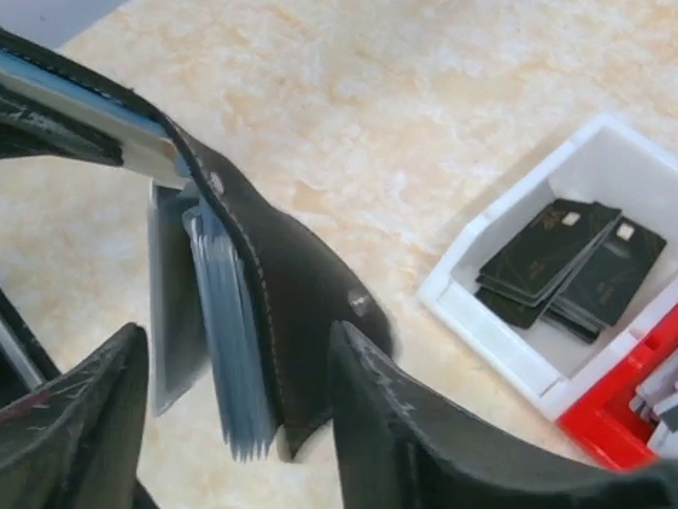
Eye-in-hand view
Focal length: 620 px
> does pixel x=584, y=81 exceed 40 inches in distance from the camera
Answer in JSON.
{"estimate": false}
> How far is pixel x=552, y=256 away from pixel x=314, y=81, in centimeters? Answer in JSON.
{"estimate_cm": 26.8}
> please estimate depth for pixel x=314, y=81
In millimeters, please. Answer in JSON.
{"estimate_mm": 584}
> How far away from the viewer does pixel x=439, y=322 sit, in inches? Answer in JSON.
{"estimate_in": 18.6}
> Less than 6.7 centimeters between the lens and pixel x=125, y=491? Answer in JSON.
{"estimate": false}
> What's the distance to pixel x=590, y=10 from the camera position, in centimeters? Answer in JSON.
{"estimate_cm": 62.1}
